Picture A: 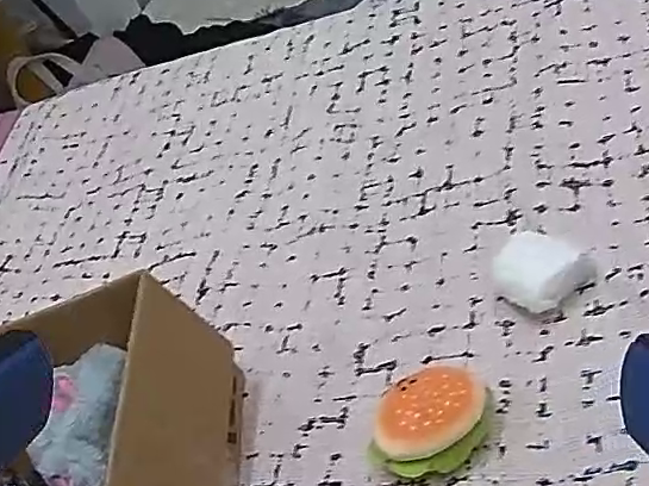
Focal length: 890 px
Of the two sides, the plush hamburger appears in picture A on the right.
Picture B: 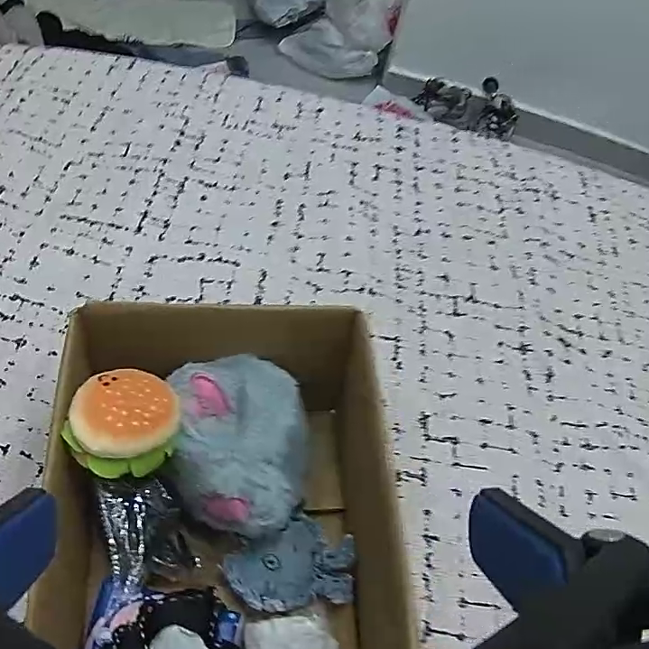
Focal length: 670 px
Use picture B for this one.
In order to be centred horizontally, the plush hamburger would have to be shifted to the right.
